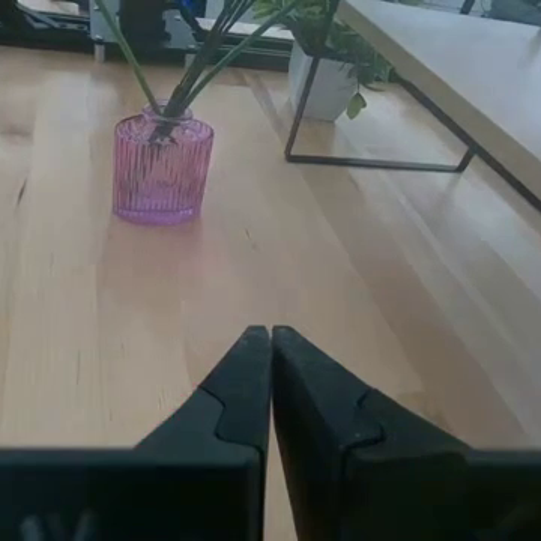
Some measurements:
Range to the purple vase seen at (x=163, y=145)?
30.9 cm
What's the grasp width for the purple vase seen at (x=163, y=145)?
6.0 cm
